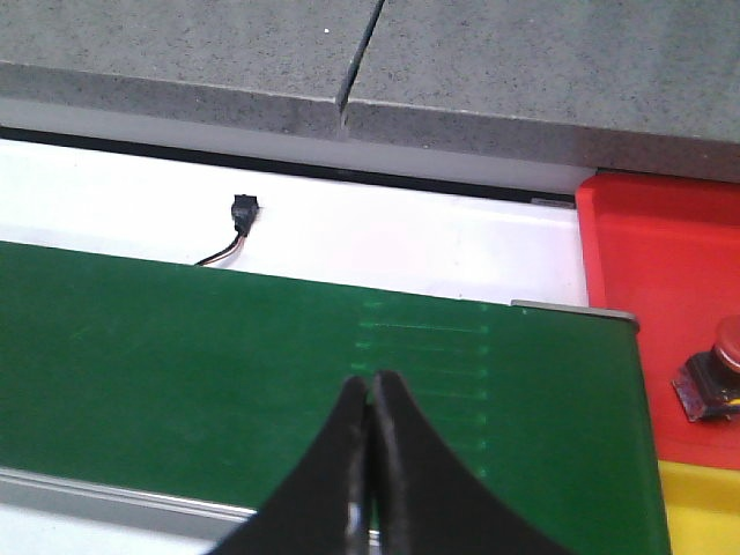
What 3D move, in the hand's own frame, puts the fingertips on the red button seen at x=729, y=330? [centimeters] 21.2 centimeters right; 8.7 centimeters down; 21.2 centimeters forward
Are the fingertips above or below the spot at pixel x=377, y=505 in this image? above
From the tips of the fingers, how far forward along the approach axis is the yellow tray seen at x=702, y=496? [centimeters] about 17.6 centimeters
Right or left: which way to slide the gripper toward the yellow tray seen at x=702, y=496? right
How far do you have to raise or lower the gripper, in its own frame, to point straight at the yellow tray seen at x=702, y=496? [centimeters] 17.9 centimeters down
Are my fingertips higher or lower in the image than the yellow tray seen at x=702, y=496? higher
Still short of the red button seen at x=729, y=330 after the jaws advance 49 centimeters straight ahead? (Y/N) N
